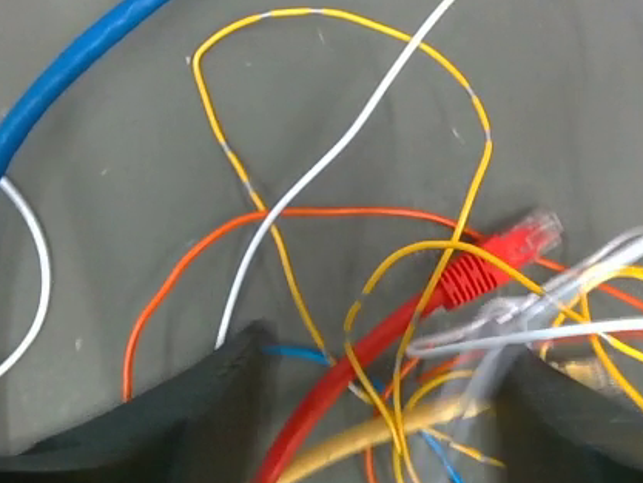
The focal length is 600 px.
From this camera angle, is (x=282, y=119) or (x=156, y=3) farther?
(x=282, y=119)

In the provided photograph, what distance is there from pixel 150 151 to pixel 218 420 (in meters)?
0.087

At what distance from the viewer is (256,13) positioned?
0.167 metres

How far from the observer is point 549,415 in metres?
0.084

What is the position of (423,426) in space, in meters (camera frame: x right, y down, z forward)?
(0.028, 0.051, 0.164)

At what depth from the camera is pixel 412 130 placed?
0.565ft

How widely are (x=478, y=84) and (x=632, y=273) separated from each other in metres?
0.076

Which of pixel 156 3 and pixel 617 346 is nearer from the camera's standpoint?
pixel 156 3

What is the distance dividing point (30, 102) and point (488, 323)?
5.08 inches

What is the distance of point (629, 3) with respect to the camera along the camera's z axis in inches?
7.16

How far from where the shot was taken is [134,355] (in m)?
0.161

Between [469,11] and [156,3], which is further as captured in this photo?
[469,11]

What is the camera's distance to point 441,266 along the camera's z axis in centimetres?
16.5

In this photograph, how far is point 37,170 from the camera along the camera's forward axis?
159 millimetres

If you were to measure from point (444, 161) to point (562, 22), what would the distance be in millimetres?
58

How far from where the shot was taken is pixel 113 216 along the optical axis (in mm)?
162

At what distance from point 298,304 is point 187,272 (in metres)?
0.031

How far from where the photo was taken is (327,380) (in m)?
0.155

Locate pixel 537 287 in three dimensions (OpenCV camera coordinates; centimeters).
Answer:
(6.3, 1.3, 17.0)

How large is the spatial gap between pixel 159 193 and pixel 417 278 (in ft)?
0.243

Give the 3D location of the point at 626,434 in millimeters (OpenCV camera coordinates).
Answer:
(40, 25, 74)
